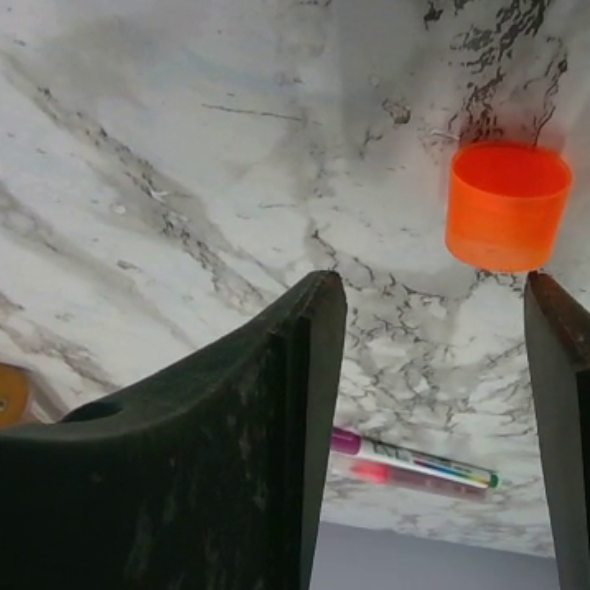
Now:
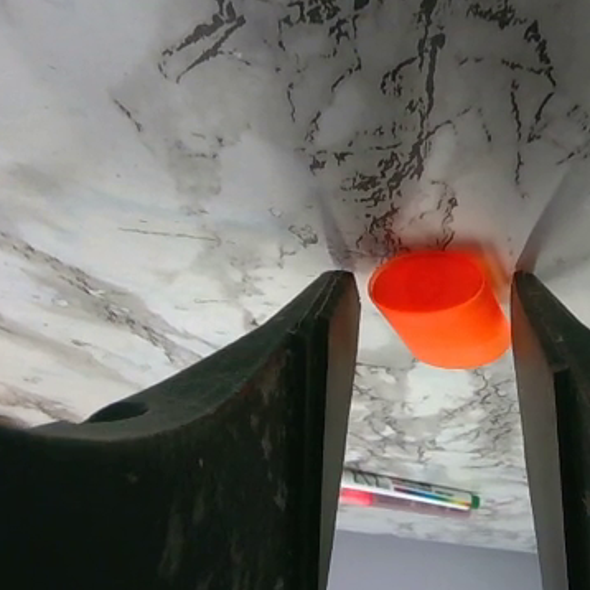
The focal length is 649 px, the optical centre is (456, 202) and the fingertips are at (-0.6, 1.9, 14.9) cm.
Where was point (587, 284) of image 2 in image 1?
out of view
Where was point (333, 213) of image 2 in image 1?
[434, 82]
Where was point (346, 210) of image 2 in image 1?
[449, 77]
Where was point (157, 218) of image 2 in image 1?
[246, 90]
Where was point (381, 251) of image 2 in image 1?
[472, 134]
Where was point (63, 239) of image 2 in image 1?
[140, 121]
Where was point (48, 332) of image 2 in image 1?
[96, 250]
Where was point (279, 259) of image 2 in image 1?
[362, 146]
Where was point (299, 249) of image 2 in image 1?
[386, 132]
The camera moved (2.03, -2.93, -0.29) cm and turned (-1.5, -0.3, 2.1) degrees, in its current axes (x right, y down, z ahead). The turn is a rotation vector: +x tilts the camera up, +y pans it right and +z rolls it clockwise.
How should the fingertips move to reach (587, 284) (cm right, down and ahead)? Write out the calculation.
Match in image 1: out of view, so can't triangulate
Depth: about 14.8 cm
Right of the camera = (x - centre x) * depth / focal length = (587 - 456) * 14.8 / 649 = 3.0 cm
Down from the camera = (y - centre y) * depth / focal length = (284 - 202) * 14.8 / 649 = 1.9 cm
From the fingertips = (right, down, depth) - fingertips = (3.0, 1.9, 14.8) - (-0.6, 1.9, 14.9) = (3.6, 0.0, -0.1) cm
If I closed now, would that point be between the fingertips? maybe
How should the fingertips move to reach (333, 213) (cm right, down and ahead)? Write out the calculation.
Match in image 1: (434, 82)
Lens distortion: small
Corrected for the turn = (434, 82) rotated by (1.5, 0.3, -2.1) degrees = (433, 65)
Shift in y = 65 - 213 = -148 px
Pixels from centre = 65 - 202 = -137 px
Depth = (focal length * move down - pixels from centre * move ahead) / shift = (649 * (-2.93) - (-137) * (-0.29)) / (-148) = (-1901.57 - 39.73) / (-148) = -1941.3 / (-148) = 13.1 cm
Right of the camera = (x - centre x) * depth / focal length = (333 - 456) * 13.1 / 649 = -2.5 cm
Down from the camera = (y - centre y) * depth / focal length = (213 - 202) * 13.1 / 649 = 0.2 cm
From the fingertips = (right, down, depth) - fingertips = (-2.5, 0.2, 13.1) - (-0.6, 1.9, 14.9) = (-1.9, -1.7, -1.8) cm
If I closed now, would that point be between the fingertips? no
